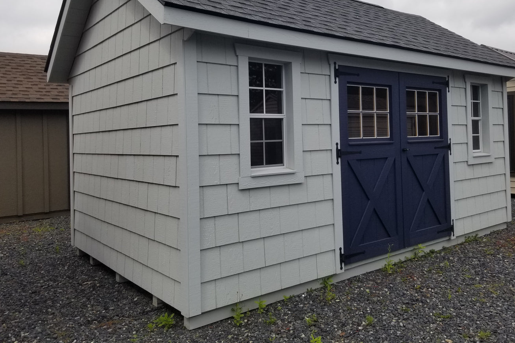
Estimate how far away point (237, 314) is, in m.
3.66
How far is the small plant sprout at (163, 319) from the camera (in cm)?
358.4
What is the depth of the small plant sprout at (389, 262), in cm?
501.2
